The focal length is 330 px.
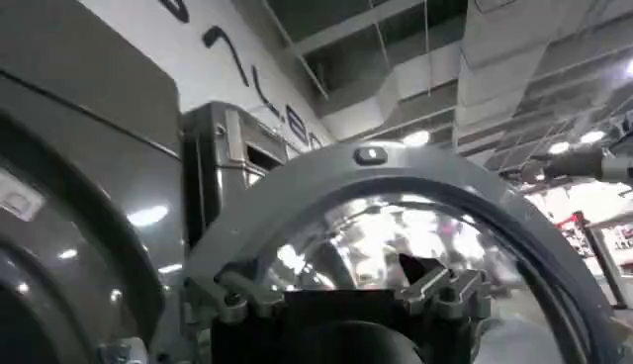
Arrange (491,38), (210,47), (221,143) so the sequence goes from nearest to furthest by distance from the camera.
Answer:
(221,143) < (210,47) < (491,38)

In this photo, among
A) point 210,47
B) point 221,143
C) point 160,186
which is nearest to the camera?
point 160,186

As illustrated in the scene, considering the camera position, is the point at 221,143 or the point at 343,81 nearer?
the point at 221,143

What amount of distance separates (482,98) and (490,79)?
0.543 meters

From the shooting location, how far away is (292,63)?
470.4 cm

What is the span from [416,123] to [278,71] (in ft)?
11.130

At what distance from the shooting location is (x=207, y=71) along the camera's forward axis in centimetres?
222.3

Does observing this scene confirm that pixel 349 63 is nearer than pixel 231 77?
No

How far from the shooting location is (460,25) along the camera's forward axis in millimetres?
4826

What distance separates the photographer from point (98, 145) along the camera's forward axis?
33.3cm

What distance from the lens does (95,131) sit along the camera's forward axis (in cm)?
33.4

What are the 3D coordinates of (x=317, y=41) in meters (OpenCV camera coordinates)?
(0.009, -1.929, 4.328)

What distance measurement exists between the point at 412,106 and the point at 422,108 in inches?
7.37

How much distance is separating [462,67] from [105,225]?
5498 millimetres

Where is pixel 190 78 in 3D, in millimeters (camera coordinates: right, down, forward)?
(-779, -660, 1997)

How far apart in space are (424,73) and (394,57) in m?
0.648

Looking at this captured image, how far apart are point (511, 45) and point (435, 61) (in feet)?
3.546

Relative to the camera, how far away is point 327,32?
4216 millimetres

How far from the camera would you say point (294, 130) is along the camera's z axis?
3.861 meters

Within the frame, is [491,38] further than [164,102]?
Yes

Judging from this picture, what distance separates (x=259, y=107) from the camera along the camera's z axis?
301.1cm

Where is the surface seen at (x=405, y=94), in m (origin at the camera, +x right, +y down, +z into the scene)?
(1.582, -1.655, 5.883)

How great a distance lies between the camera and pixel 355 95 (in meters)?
5.138
